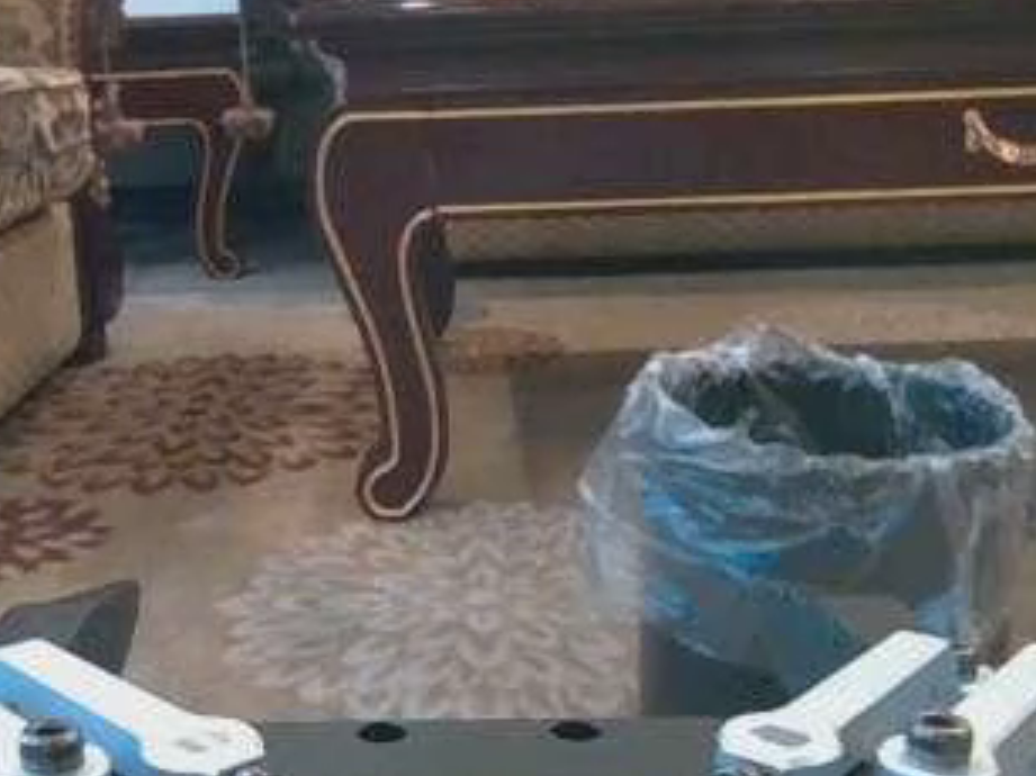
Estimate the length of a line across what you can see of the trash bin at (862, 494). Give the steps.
Physical span ~ 25.3 cm
Edge pixels: (590, 560), (1033, 453)
Apparent span = sqrt((1033 - 590)**2 + (560 - 453)**2) = 456 px
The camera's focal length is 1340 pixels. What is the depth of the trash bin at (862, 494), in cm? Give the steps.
Distance = focal length * physical span / apparent span = 1340 * 25.3 / 456 = 74.3 cm
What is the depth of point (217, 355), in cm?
201.9
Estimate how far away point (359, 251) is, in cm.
129.0
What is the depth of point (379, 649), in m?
1.08
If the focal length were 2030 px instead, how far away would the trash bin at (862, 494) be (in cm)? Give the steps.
Distance = focal length * physical span / apparent span = 2030 * 25.3 / 456 = 112.6 cm
